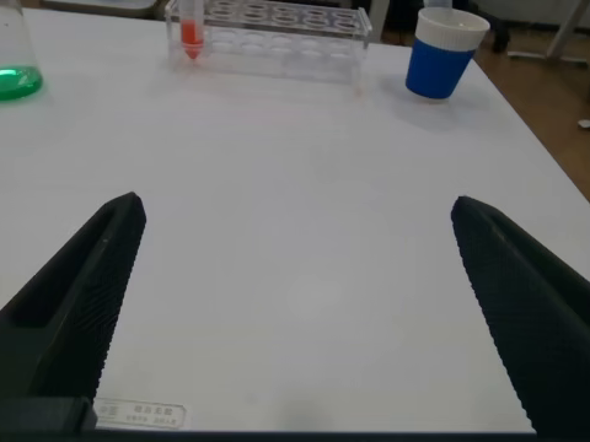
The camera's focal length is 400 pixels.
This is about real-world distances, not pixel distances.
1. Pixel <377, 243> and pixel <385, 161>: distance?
Straight line: 4.6 inches.
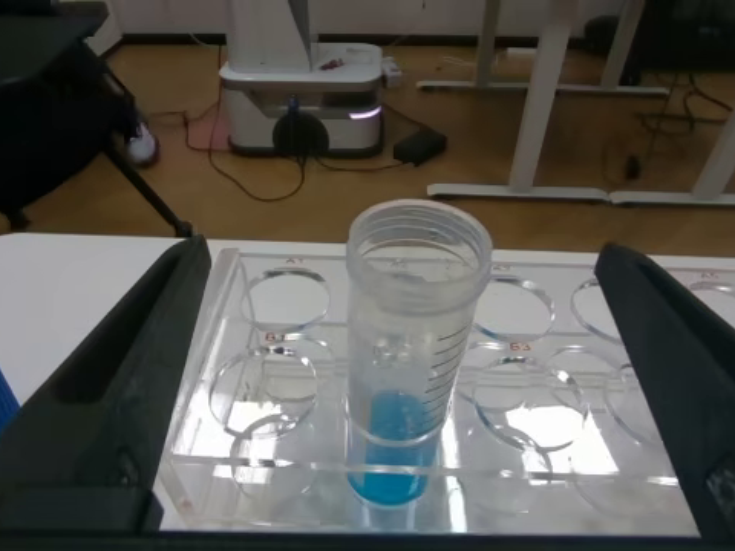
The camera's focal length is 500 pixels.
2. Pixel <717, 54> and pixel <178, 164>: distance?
Straight line: 106.4 inches.
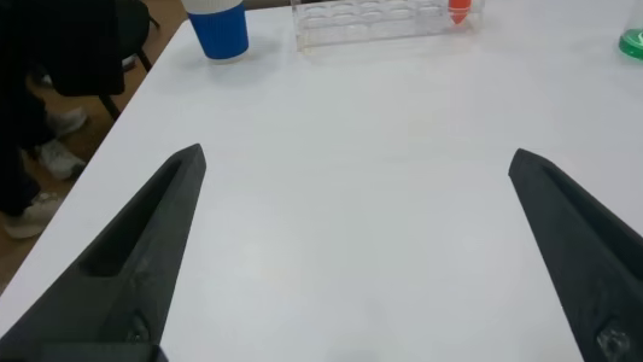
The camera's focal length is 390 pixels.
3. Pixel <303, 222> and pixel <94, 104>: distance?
Straight line: 77.2 inches.
